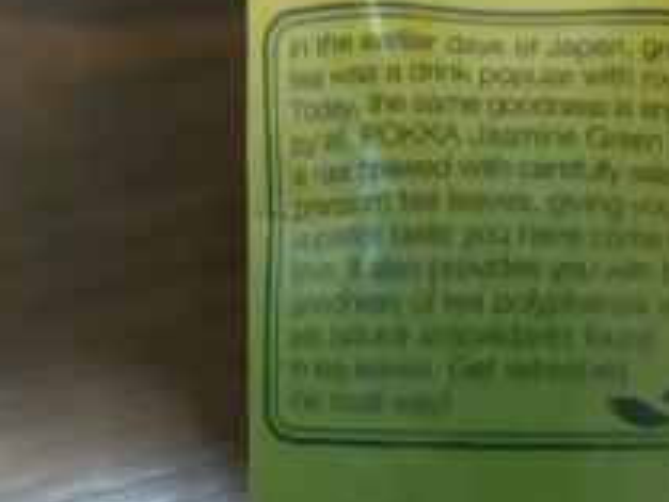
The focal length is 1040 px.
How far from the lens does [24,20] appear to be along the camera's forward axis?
0.423 feet

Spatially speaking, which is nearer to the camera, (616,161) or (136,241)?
(616,161)

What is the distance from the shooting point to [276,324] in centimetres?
6.8

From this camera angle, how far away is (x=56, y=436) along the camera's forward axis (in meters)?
0.132

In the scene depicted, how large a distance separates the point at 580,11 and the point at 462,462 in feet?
0.094

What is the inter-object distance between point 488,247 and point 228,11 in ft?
0.247

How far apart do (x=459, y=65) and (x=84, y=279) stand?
0.078 m

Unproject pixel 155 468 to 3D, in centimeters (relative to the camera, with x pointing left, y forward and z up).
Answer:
(2.2, 13.3, -2.7)

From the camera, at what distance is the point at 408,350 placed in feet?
0.210

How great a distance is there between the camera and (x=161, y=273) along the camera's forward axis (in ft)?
0.431

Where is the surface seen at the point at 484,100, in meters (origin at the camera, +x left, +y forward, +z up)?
(-0.009, 0.063, 0.009)

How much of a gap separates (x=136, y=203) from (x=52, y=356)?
0.070 ft

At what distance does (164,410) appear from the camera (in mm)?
132

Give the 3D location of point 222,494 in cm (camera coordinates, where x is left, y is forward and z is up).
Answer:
(1.4, 13.3, -3.1)

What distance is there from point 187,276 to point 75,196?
0.016 meters

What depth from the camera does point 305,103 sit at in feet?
0.221

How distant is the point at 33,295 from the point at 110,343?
0.010m

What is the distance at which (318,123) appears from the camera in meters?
0.067

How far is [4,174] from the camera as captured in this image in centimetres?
13.0
